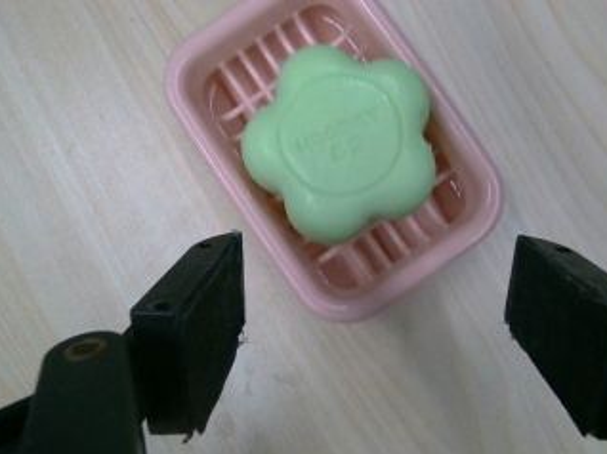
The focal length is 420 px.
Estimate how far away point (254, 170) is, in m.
0.135
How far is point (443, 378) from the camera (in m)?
0.176
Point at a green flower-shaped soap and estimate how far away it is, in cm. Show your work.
Position in the image: (340, 145)
Opposite edges: (283, 65), (409, 214)
Span in the image = √((409 - 283)² + (214 - 65)²) = 195 px
True span ≈ 6.3 cm
Depth = focal length · true span / span in the image = 420 · 6.3 / 195 = 13.6 cm
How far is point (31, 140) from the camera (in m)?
0.185
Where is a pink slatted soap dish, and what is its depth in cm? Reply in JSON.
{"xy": [472, 191], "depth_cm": 15.3}
